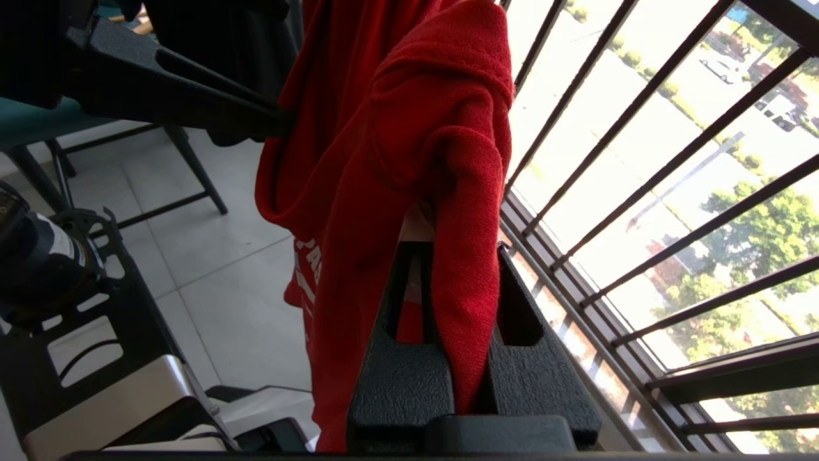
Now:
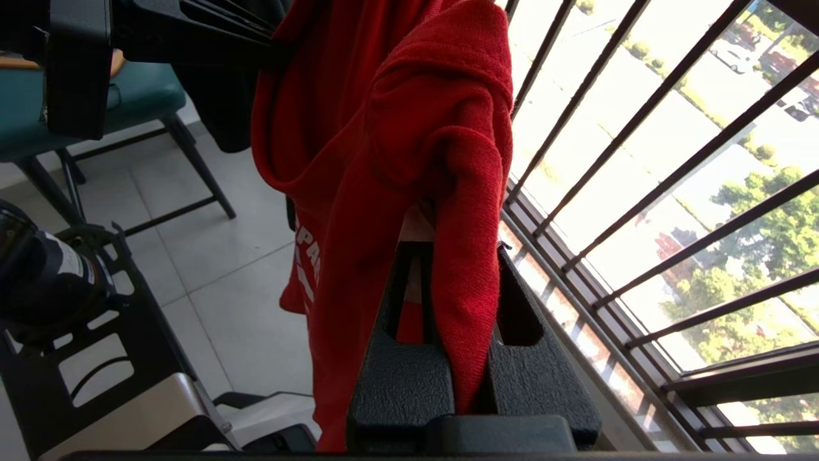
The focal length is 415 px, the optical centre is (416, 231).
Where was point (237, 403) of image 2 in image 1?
[225, 397]
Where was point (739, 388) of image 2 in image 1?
[721, 385]
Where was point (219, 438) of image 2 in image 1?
[207, 420]
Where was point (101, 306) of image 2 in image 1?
[91, 288]
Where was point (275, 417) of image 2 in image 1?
[264, 410]
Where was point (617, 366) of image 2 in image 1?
[603, 364]
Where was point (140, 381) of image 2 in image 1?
[129, 362]
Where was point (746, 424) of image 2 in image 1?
[726, 419]
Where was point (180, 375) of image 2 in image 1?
[169, 357]
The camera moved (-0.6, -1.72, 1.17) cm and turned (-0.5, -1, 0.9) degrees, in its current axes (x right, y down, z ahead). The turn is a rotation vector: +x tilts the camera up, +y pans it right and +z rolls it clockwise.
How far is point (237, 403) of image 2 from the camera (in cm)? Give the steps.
Match in image 1: (225, 397)
Lens distortion: small
Without the rotation = (225, 397) rotated by (0.5, 1, -0.9) degrees = (237, 394)
Shift in y = 394 - 403 = -9 px, too small to triangulate
Depth ≈ 98.3 cm
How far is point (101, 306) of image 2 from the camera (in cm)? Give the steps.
Match in image 1: (91, 288)
Lens distortion: small
Without the rotation = (91, 288) rotated by (0.5, 1, -0.9) degrees = (104, 289)
Shift in y = 289 - 306 = -17 px
Pixels from centre = 289 - 231 = 58 px
Depth = (focal length * move down - pixels from centre * move ahead) / shift = (415 * (-1.72) - 58 * 1.17) / (-17) = (-713.8 - 67.86) / (-17) = -781.66 / (-17) = 46.0 cm
